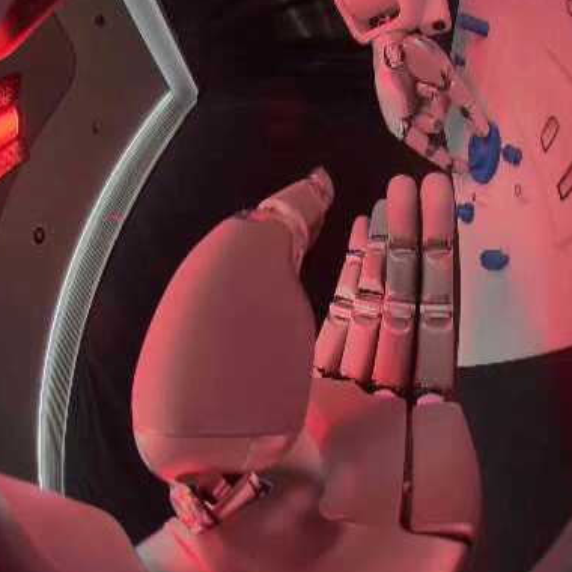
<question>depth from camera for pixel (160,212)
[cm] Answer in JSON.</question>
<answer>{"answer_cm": 107.0}</answer>
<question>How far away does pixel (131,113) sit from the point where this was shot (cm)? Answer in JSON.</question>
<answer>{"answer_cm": 104.8}</answer>
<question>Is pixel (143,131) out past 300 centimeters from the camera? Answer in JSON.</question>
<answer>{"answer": false}</answer>
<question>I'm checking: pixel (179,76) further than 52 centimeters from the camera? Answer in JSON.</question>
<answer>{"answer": true}</answer>
